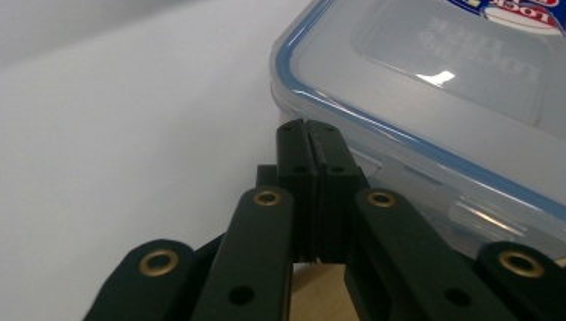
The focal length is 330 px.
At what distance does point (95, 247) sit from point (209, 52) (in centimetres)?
12.8

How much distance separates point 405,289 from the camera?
5.5cm

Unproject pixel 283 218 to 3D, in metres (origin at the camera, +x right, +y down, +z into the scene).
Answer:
(0.000, 0.013, 0.073)

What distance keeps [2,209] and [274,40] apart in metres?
0.172

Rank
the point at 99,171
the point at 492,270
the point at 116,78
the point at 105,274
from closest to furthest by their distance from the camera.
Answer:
the point at 492,270, the point at 105,274, the point at 99,171, the point at 116,78

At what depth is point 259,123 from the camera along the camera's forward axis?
0.593 feet

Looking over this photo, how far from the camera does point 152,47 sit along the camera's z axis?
206mm

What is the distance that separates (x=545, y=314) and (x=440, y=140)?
13.6 cm

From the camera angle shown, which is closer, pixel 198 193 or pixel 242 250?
pixel 242 250

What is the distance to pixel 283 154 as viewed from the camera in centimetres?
9.6

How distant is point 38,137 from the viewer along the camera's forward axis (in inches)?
6.73

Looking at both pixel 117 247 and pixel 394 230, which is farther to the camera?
pixel 117 247

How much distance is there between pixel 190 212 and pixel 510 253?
126mm

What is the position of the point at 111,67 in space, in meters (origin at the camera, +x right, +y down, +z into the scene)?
(-0.103, -0.056, 0.197)

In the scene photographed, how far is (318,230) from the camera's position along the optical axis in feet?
0.288

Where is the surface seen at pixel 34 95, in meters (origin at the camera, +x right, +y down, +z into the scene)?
(-0.140, -0.037, 0.184)

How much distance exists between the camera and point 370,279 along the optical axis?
0.073m

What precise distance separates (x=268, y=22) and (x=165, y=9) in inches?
2.82

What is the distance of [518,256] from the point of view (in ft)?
0.207

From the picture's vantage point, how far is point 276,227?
0.070 metres

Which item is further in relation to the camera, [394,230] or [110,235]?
[110,235]

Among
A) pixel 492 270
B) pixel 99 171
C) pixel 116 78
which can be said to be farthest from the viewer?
pixel 116 78

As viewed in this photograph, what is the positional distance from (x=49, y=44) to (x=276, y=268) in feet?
0.738
